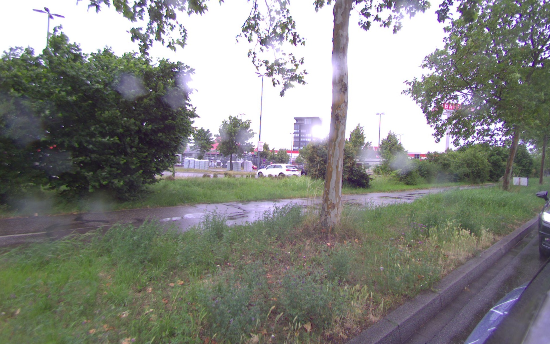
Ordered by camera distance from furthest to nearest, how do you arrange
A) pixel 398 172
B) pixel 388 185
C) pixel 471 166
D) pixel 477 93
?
pixel 471 166 > pixel 398 172 > pixel 388 185 > pixel 477 93

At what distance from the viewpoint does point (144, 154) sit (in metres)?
8.40

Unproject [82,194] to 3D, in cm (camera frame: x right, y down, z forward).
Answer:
(-629, 83, 945)

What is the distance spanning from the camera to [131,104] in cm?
903

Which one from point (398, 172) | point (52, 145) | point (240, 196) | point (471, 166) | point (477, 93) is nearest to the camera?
point (52, 145)

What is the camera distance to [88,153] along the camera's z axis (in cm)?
854

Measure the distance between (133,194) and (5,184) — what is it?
10.5 ft

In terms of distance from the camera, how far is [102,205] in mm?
8181

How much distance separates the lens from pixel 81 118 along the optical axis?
903cm

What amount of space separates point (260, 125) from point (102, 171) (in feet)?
96.3

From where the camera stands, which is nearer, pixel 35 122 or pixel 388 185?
pixel 35 122

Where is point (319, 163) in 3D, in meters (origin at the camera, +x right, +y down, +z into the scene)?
(3.13, -0.35, 18.49)

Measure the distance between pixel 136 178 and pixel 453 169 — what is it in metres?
31.6

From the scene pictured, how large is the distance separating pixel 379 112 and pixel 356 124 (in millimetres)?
28742

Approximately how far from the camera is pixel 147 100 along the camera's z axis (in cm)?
829

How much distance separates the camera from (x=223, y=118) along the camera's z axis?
3807 centimetres

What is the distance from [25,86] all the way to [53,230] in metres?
3.78

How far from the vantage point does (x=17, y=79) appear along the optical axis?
308 inches

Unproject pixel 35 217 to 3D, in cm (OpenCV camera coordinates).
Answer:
(-568, 112, 686)

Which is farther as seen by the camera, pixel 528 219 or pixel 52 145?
pixel 52 145

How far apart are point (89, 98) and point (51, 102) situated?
42.7 inches

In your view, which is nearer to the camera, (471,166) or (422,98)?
(422,98)

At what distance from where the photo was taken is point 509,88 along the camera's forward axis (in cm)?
1254
